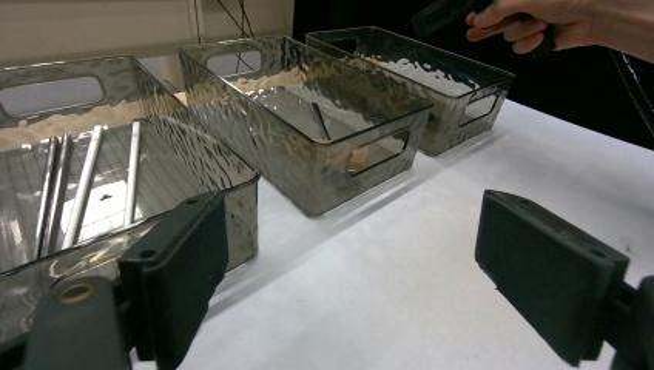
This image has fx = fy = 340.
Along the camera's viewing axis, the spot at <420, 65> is 0.53 m out.
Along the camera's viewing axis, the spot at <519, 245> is 0.08 m out.
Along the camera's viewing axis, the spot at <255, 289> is 0.23 m out.
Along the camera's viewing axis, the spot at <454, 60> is 0.49 m out.
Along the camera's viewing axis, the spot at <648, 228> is 0.33 m out.
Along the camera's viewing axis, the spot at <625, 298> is 0.06 m out.
